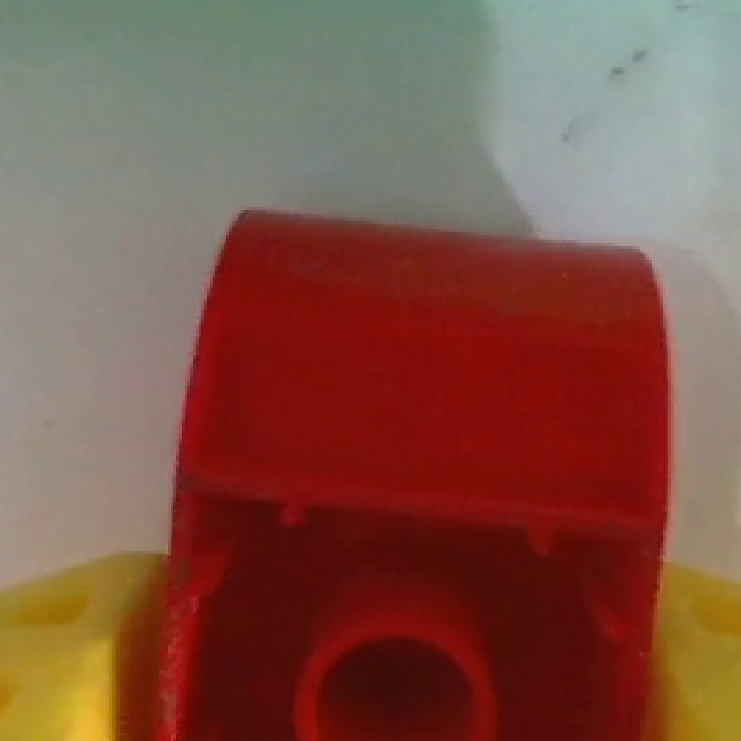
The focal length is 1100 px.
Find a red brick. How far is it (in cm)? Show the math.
Pixel: (426, 364)
Endpoints: (168, 576), (653, 621)
Size in the image = sqrt((653 - 168)**2 + (621 - 576)**2) = 487 px
True size ~ 3.2 cm
Depth = focal length * true size / size in the image = 1100 * 3.2 / 487 = 7.2 cm
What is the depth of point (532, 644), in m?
0.077
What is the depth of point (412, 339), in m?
0.074
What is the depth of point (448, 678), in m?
0.078
